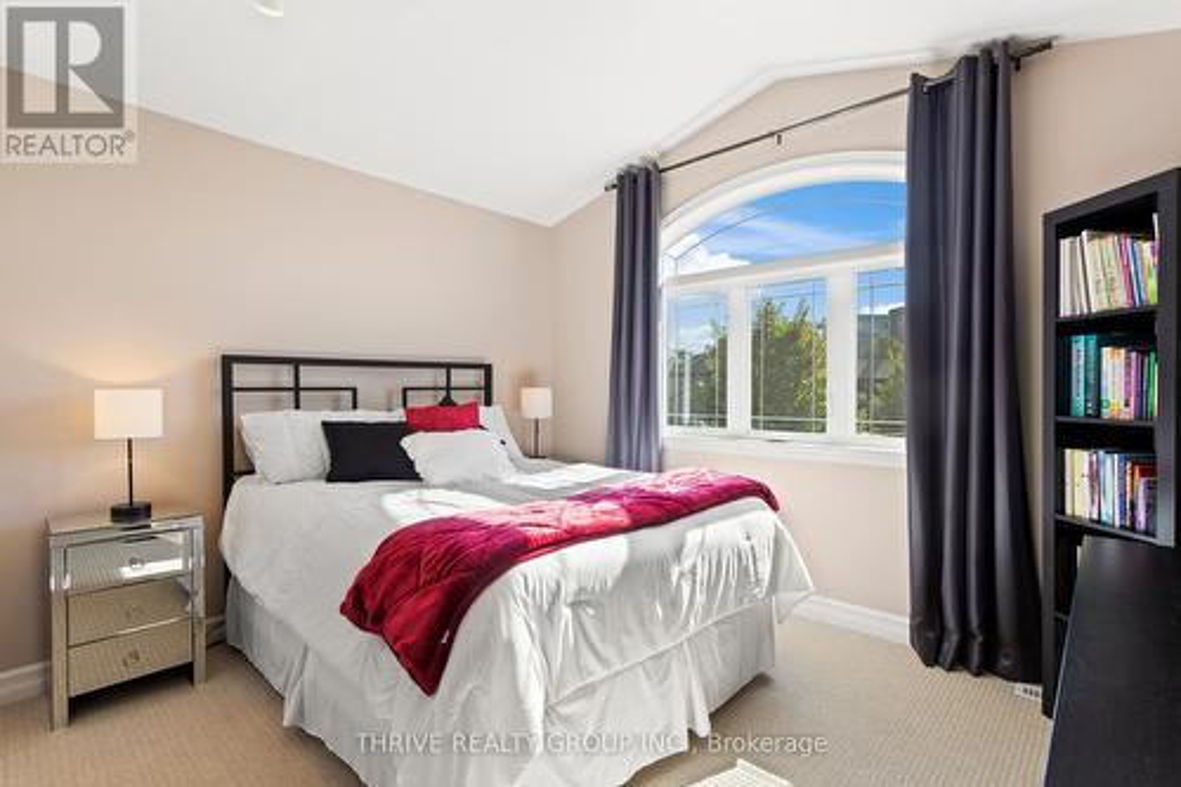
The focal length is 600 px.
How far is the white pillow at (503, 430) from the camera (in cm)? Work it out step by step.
Opposite edges: (489, 405), (514, 460)
Actual size: about 38.2 cm
Apparent size = sqrt((514 - 489)^2 + (460 - 405)^2) = 60 px
Depth = focal length * actual size / apparent size = 600 * 38.2 / 60 = 382.0 cm
